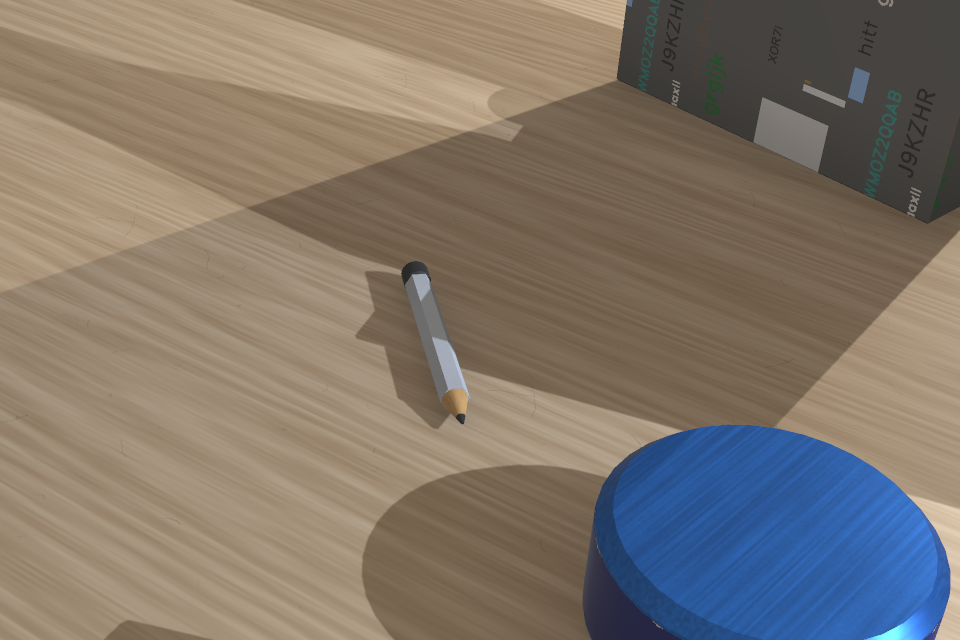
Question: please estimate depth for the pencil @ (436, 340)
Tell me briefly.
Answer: It's roughly 0.42 m from the lens.

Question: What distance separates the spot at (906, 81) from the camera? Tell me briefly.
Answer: Approximately 0.51 m.

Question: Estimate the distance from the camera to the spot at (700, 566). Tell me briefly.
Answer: Roughly 0.31 m from the viewpoint.

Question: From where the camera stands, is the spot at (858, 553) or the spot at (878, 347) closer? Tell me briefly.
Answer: The spot at (858, 553), by the look of it.

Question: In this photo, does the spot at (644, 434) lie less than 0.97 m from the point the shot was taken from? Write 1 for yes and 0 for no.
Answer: 1

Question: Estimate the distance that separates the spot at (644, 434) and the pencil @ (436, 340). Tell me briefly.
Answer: Close to 0.07 m.

